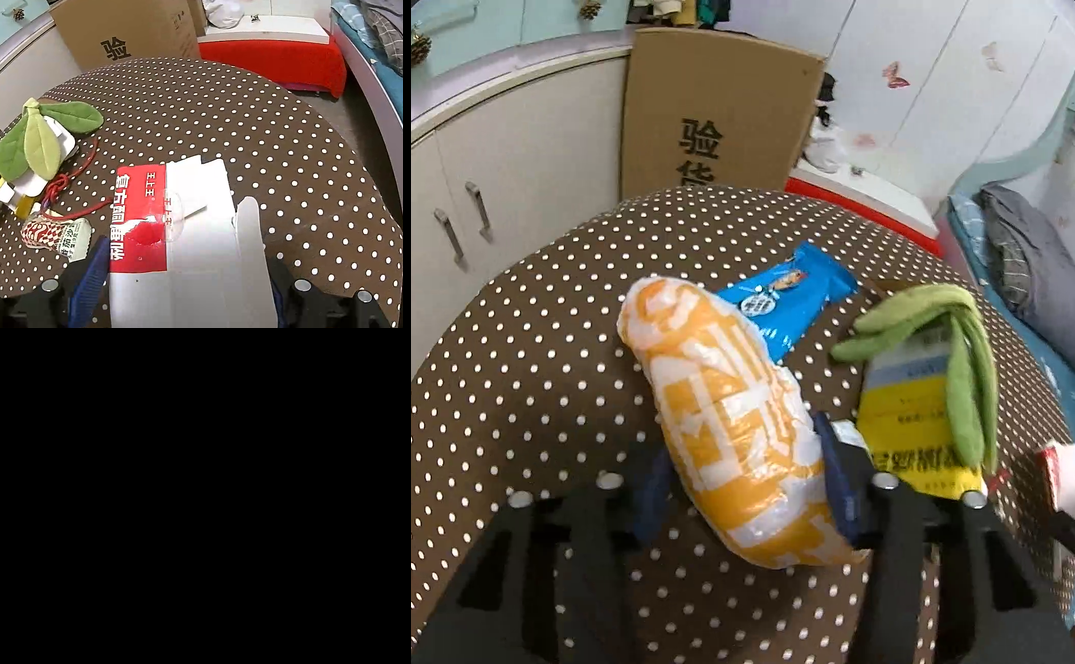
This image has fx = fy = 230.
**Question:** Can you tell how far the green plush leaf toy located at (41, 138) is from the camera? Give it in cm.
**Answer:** 16.3 cm

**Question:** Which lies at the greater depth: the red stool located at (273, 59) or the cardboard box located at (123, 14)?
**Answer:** the red stool

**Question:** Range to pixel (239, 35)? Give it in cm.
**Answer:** 102.7 cm

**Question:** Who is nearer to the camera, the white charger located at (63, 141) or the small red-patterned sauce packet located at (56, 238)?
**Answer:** the small red-patterned sauce packet

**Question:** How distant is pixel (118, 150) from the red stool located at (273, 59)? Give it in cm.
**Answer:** 109.5 cm

